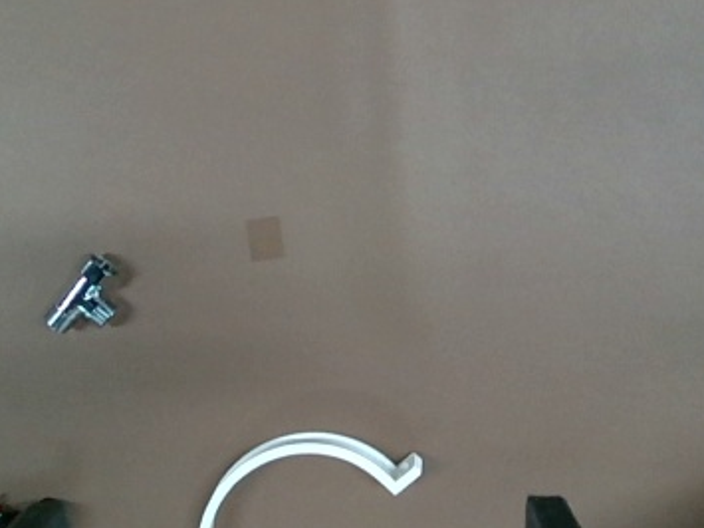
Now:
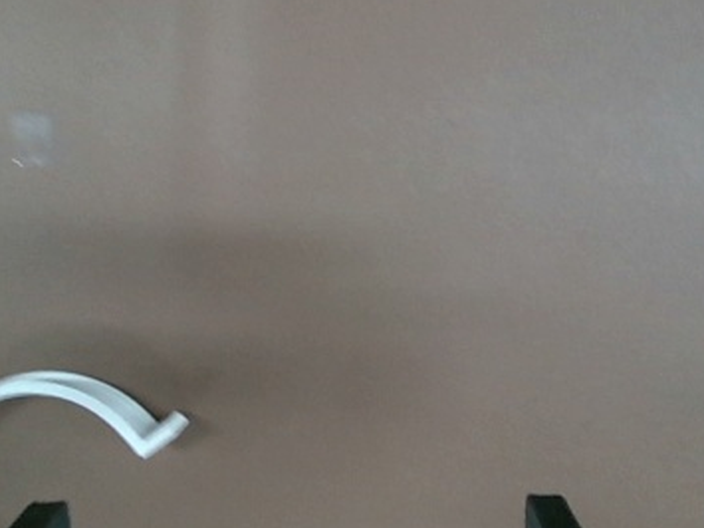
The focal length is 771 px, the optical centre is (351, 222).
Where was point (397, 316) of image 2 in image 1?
[585, 353]
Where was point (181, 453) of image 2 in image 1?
[422, 487]
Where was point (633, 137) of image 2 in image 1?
out of view
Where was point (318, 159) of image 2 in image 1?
[510, 233]
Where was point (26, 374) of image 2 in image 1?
[281, 438]
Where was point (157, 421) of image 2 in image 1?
[397, 464]
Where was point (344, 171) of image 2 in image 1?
[532, 241]
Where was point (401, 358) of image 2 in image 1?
[591, 387]
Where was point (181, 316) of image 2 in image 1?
[407, 374]
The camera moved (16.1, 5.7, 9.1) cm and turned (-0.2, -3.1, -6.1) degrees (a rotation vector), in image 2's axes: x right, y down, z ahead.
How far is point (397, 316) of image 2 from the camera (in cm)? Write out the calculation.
Same point in image 1: (585, 353)
Lens distortion: small
Without the rotation = (585, 353) rotated by (0.2, 3.1, 6.1) degrees = (616, 379)
Shift in x = 616 − 397 = 219 px
Pixels from centre = 616 − 351 = 265 px
Depth = (focal length × move right − pixels from centre × move ahead) ÷ shift = (771 × 16.1 − 265 × 9.1) ÷ 219 = (12413.1 − 2411.5) ÷ 219 = 10001.6 ÷ 219 = 45.7 cm
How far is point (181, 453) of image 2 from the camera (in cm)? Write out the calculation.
Same point in image 1: (422, 487)
Lens distortion: small
Without the rotation = (422, 487) rotated by (0.2, 3.1, 6.1) degrees = (435, 494)
Shift in x = 435 − 181 = 254 px
Pixels from centre = 435 − 351 = 84 px
Depth = (focal length × move right − pixels from centre × move ahead) ÷ shift = (771 × 16.1 − 84 × 9.1) ÷ 254 = (12413.1 − 764.4) ÷ 254 = 11648.7 ÷ 254 = 45.9 cm
